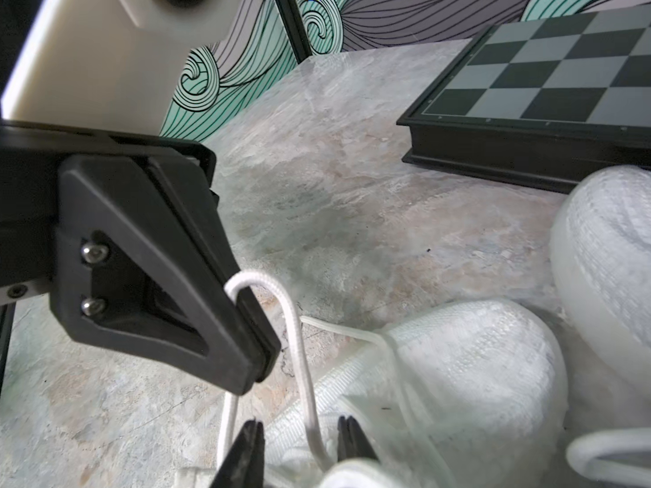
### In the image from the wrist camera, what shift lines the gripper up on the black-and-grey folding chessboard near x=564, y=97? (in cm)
Right by 17.7 centimetres; up by 9.1 centimetres.

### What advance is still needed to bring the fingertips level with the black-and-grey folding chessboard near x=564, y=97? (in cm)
About 16.3 centimetres.

